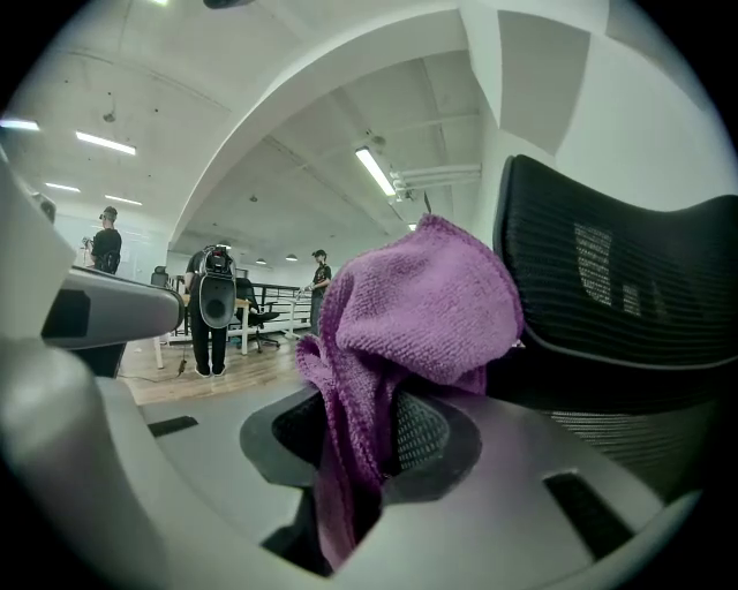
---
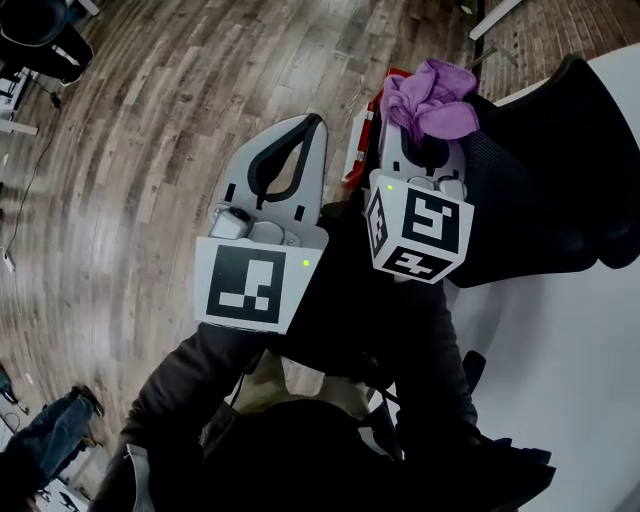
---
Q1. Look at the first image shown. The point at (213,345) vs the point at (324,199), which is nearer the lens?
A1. point at (213,345)

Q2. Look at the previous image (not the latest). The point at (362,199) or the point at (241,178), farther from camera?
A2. point at (362,199)

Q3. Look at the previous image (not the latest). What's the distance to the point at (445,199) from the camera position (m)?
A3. 3.14

